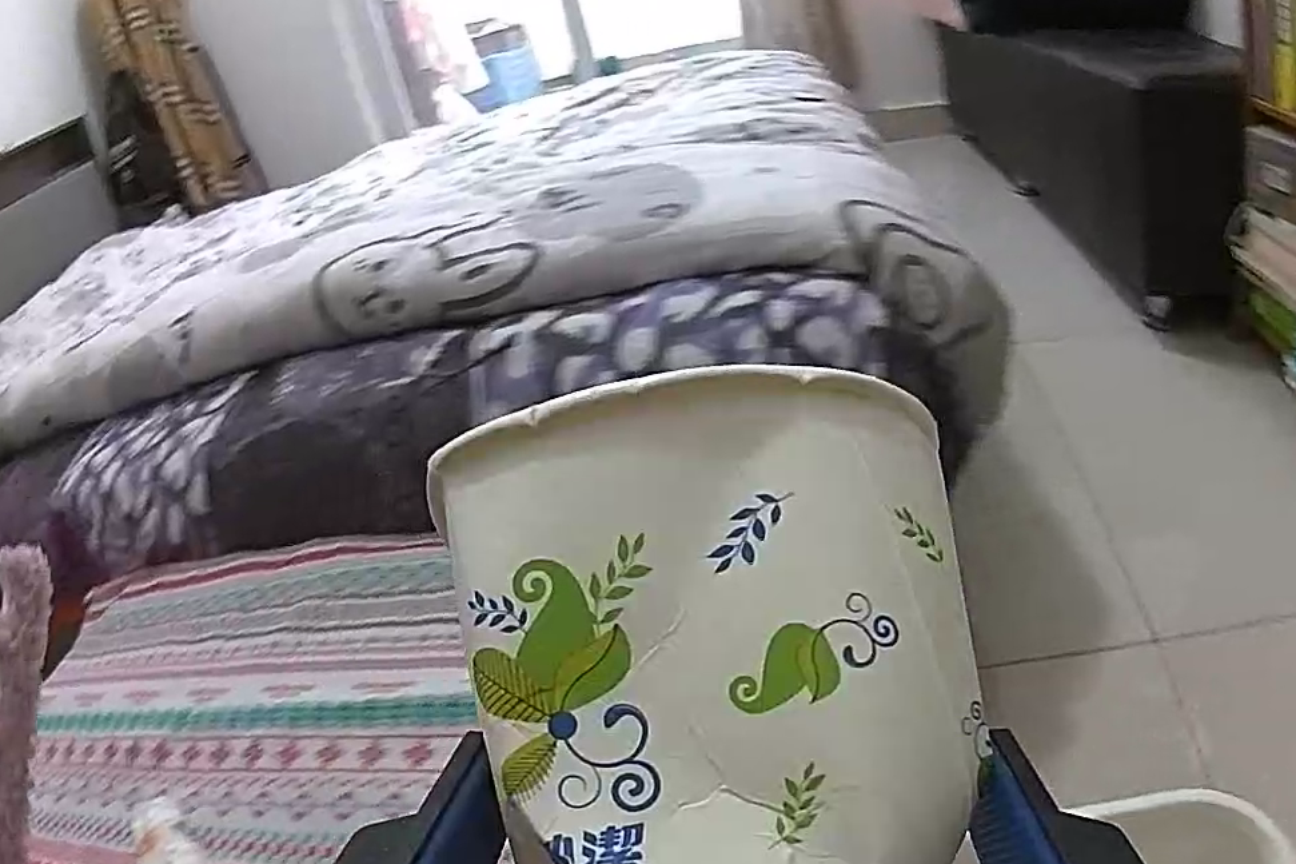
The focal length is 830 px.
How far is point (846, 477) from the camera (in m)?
0.11
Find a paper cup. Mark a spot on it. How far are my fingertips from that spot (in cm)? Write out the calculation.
Where the fingertips would meet: at (750, 769), depth ≈ 12.9 cm
Paper cup: at (716, 629), depth ≈ 10.2 cm
Ahead = object depth − fingertip depth = 10.2 − 12.9 = -2.7 cm
Right of the fingertips ≈ -0.4 cm
Down from the fingertips ≈ -2.6 cm
Distance = √(ahead² + right² + down²) = √((-2.7)² + (-0.4)² + (-2.6)²) = 3.8 cm
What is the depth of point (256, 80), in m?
2.08
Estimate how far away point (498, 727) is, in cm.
10.1
